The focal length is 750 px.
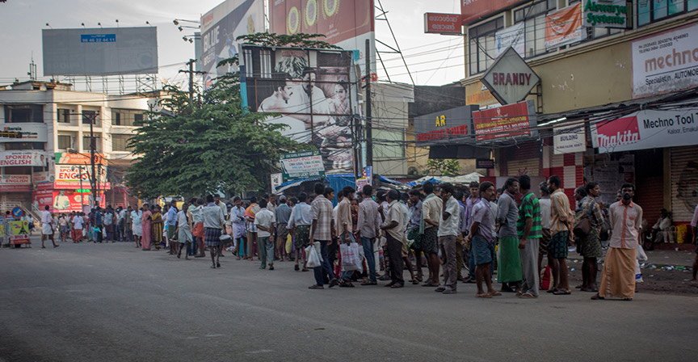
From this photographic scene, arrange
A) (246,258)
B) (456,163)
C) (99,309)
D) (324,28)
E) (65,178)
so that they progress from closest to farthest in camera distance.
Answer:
(99,309), (246,258), (456,163), (324,28), (65,178)

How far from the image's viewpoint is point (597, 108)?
20906mm

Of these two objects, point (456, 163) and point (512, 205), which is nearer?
point (512, 205)

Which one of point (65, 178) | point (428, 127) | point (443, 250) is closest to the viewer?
point (443, 250)

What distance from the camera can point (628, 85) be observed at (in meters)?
21.5

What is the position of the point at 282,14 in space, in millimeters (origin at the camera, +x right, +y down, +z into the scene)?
(-5694, -14253, 63656)

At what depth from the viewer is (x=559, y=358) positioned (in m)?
7.02

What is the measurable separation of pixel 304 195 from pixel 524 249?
7.13 metres

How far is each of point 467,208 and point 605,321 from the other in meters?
6.58

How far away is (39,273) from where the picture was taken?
17312mm

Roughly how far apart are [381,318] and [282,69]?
37.1 metres

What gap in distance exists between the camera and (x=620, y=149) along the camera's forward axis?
20938 mm

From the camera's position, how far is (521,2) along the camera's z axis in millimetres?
25938

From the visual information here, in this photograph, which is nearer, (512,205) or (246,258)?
(512,205)

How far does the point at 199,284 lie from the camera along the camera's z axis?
562 inches

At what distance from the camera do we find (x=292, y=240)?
66.6 feet

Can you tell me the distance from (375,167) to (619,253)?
40.8m

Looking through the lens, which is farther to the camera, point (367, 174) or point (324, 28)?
point (324, 28)

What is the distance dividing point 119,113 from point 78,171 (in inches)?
311

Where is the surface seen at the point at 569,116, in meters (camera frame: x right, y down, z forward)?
(6.27, -1.82, 21.14)

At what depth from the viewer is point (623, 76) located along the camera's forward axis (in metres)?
21.7

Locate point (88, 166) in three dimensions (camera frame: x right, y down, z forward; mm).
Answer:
(-24216, -1314, 69250)

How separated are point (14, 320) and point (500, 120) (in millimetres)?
17491
